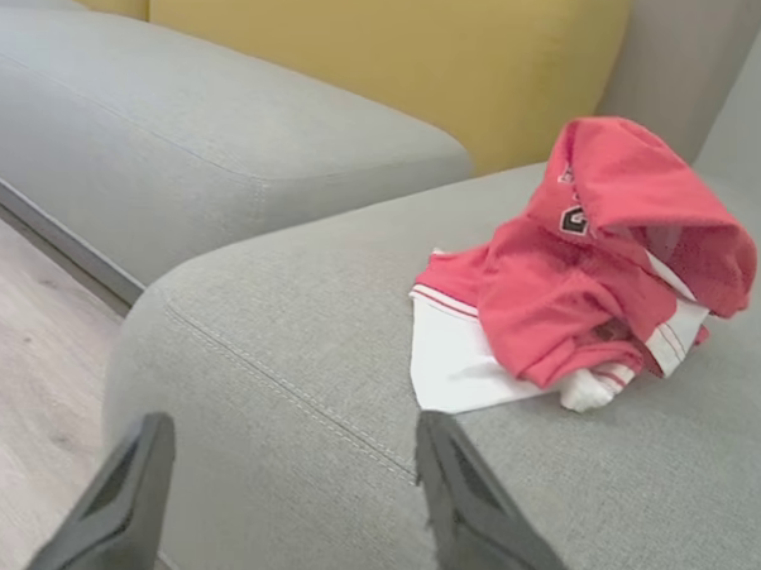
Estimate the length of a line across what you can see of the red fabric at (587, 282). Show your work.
Physical span ≈ 16.5 cm
Endpoints: (503, 365), (696, 177)
Span in pixels = sqrt((696 - 503)^2 + (365 - 177)^2) = 269 px
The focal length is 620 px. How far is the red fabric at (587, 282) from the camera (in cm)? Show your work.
Depth = focal length * physical span / span in pixels = 620 * 16.5 / 269 = 38.0 cm
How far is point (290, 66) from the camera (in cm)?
136.9
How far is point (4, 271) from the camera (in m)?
1.11
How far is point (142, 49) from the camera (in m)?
1.16
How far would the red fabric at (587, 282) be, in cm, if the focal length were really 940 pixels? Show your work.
Depth = focal length * physical span / span in pixels = 940 * 16.5 / 269 = 57.7 cm
